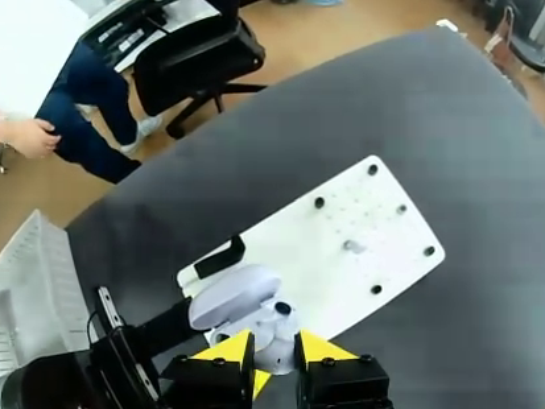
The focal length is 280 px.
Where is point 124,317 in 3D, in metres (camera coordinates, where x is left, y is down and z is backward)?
(0.213, 0.154, -0.334)

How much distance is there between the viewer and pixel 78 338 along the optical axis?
287 millimetres

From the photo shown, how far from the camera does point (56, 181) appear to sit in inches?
58.59

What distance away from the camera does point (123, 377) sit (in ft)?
0.404

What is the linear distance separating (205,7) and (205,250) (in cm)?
180.2

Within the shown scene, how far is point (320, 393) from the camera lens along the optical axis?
0.069 m

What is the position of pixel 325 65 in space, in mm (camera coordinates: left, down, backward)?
(-83, -231, -413)

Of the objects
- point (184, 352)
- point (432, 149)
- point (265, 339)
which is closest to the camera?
point (265, 339)

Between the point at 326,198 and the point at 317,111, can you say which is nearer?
the point at 326,198

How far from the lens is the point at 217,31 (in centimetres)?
102.3

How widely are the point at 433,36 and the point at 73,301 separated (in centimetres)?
78.2

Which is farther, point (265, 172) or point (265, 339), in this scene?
point (265, 172)

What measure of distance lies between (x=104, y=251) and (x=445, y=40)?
719 mm

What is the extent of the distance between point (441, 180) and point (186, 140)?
0.368 m

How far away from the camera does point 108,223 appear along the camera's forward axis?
0.387 meters

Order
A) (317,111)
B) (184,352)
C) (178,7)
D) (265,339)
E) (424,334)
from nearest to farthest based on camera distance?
(265,339), (424,334), (184,352), (317,111), (178,7)

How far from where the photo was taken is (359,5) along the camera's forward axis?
1545 millimetres

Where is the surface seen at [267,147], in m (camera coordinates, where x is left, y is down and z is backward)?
(0.007, -0.079, -0.377)

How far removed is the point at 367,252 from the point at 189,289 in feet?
0.716

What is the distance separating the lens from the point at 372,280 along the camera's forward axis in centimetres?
29.3

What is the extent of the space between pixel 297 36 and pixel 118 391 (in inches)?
71.39

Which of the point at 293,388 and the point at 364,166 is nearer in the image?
the point at 293,388

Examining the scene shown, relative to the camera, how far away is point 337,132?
36.7cm
